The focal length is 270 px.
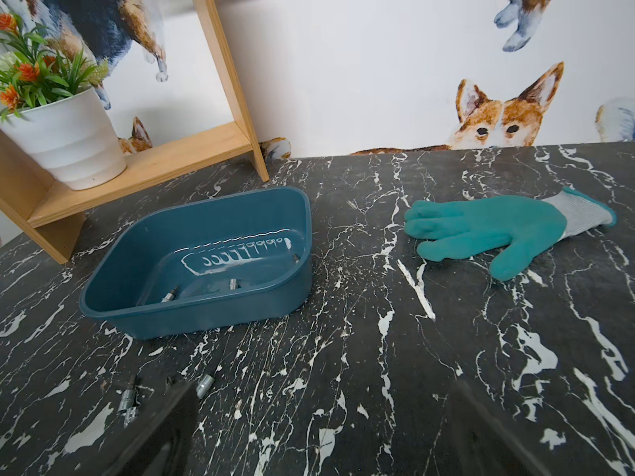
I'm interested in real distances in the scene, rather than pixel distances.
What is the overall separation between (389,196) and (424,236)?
11.0cm

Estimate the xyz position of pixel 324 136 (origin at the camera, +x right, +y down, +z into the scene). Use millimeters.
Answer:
(15, -199, 563)

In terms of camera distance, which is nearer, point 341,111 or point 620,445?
point 620,445

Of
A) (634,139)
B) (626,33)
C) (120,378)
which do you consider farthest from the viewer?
(634,139)

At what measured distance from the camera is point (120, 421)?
24.6cm

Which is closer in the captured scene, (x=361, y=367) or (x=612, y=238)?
(x=361, y=367)

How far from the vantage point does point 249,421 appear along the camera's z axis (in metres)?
0.07

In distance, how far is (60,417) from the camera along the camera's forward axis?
25.9cm

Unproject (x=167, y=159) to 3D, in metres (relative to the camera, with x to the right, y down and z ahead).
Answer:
(-0.273, -0.133, 0.495)

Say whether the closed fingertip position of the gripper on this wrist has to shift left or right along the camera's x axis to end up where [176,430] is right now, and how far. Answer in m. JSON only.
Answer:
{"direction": "left", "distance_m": 0.045}

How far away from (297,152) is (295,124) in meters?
0.06

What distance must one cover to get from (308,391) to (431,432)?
0.332 feet

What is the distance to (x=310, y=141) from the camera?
57.7 cm

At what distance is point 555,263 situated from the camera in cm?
27.8

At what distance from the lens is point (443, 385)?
0.22 metres

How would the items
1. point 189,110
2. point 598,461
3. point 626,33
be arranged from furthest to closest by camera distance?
point 189,110 > point 626,33 > point 598,461

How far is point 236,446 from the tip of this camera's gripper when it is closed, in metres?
0.04

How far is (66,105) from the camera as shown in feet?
1.29

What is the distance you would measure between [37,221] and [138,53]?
366mm

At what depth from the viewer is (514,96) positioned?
0.44 meters

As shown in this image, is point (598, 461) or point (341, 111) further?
point (341, 111)

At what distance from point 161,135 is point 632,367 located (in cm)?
85.0

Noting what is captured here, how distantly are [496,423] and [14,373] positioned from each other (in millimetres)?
467

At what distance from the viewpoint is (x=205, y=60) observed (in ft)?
1.75

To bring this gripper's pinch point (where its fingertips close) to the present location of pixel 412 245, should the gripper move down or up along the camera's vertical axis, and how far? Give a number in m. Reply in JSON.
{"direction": "up", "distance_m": 0.043}

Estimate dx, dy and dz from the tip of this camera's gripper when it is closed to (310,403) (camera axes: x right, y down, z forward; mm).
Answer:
(-8, 81, 132)

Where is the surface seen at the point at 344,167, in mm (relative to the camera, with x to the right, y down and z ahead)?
(51, -124, 505)
